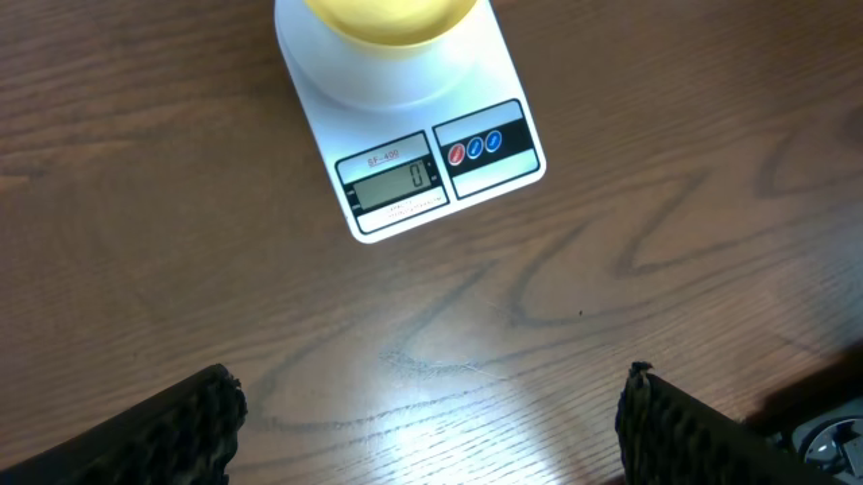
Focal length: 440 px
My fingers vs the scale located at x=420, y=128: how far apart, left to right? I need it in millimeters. left by 10 millimeters
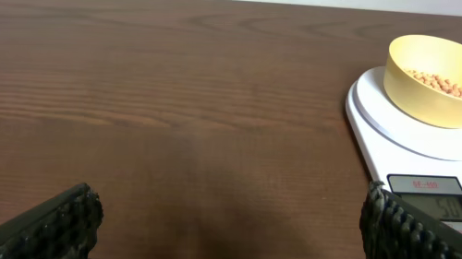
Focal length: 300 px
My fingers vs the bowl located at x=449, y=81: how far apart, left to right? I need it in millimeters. right by 247 millimeters
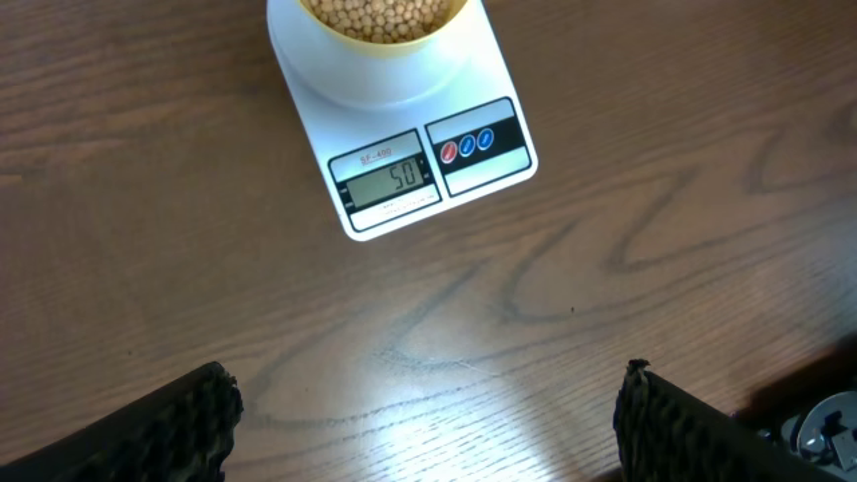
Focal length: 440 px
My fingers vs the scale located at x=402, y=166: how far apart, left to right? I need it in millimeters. left by 21 millimeters
